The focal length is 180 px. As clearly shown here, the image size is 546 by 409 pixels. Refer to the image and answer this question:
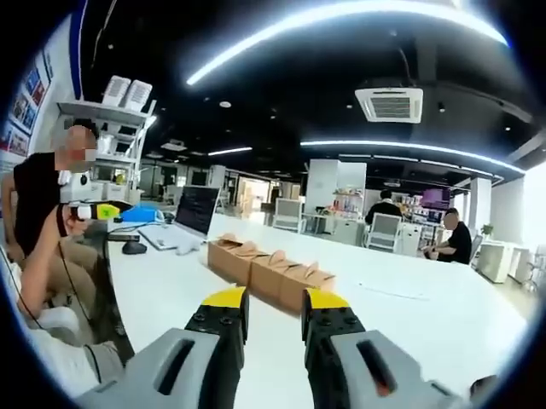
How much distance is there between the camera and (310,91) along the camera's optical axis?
2.460 metres

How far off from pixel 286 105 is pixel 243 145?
2305 millimetres

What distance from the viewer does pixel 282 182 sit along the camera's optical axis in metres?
5.203

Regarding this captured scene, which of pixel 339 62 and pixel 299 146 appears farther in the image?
pixel 299 146

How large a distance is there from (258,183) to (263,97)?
2742mm

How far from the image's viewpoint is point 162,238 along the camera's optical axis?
67.6 centimetres

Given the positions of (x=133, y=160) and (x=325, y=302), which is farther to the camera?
(x=133, y=160)

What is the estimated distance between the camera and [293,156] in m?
5.289

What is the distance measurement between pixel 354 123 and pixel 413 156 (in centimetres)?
239.8

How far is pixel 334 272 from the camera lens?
62.3cm

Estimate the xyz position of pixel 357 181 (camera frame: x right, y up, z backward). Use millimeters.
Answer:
(1949, 578, -3973)

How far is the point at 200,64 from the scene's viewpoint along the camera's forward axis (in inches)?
72.64

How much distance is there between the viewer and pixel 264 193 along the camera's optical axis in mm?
5193

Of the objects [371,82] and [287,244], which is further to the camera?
[371,82]

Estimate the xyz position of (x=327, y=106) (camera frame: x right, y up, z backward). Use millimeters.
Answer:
(926, 1787, -2786)

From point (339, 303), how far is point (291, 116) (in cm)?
384.3

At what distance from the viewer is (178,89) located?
2427 millimetres
